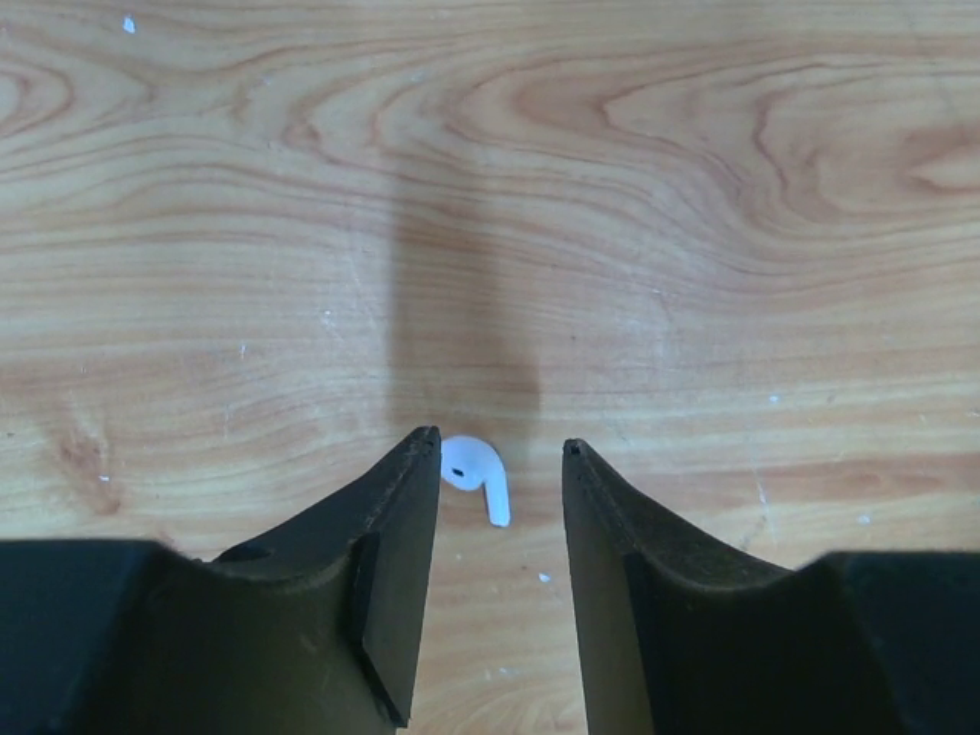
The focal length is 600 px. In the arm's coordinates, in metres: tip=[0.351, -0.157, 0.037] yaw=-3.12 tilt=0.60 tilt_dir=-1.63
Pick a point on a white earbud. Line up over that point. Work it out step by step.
White earbud: pixel (470, 463)
Where the gripper would land: (493, 415)
Offset right in the image ≈ -0.006 m
Offset up in the image ≈ -0.015 m
Image right, in the arm's axes = (cos(yaw), sin(yaw)) = (cos(-3.12), sin(-3.12)) = (-1.000, -0.022)
Image up, in the arm's axes = (-sin(yaw), cos(yaw)) = (0.022, -1.000)
Move = offset right × image right + offset up × image up = -0.006 × (-1.000, -0.022) + (-0.015) × (0.022, -1.000) = (0.006, 0.015) m
Target = tip + move = (0.351, -0.157) + (0.006, 0.015) = (0.357, -0.142) m
Length of the move = √(0.006² + 0.015²) = 0.016 m
Lined up to begin with (within 0.02 m)? 0.016 < 0.02, so yes
